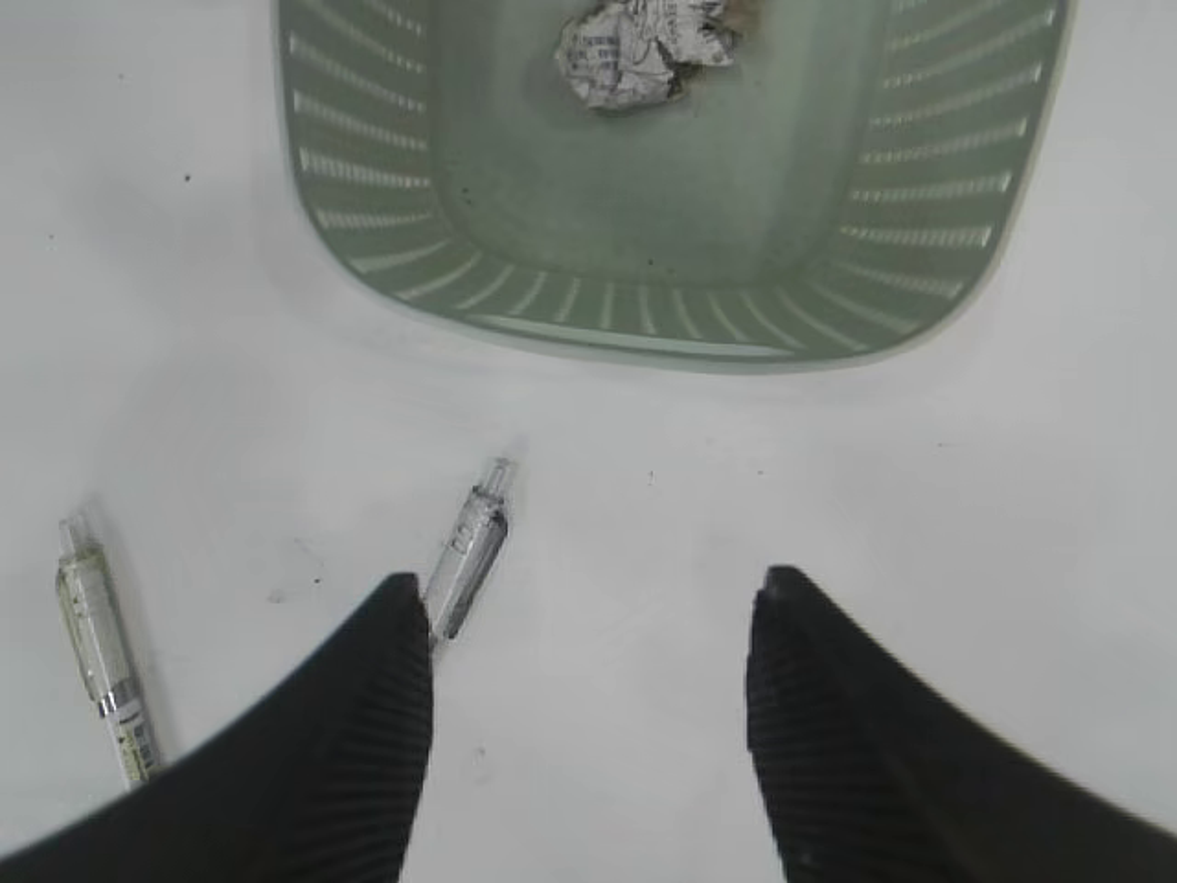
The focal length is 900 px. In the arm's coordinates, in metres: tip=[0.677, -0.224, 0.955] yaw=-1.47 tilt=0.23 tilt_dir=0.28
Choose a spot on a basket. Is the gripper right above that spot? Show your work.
Basket: at (681, 311)
Going straight down, the gripper lands at: (594, 384)
Offset right in the image ≈ 0.023 m
Offset up in the image ≈ 0.026 m
Image right, in the arm's axes = (cos(yaw), sin(yaw)) = (cos(-1.47), sin(-1.47)) = (0.101, -0.995)
Image up, in the arm's axes = (-sin(yaw), cos(yaw)) = (0.995, 0.101)
Move = offset right * image right + offset up * image up = 0.023 * (0.101, -0.995) + 0.026 * (0.995, 0.101) = (0.028, -0.020) m
Goal = tip + move = (0.677, -0.224) + (0.028, -0.020) = (0.705, -0.244) m
Distance to move = sqrt(0.028^2 + (-0.020)^2) = 0.034 m
Lined up (within 0.02 m)? 0.034 >= 0.02, so no
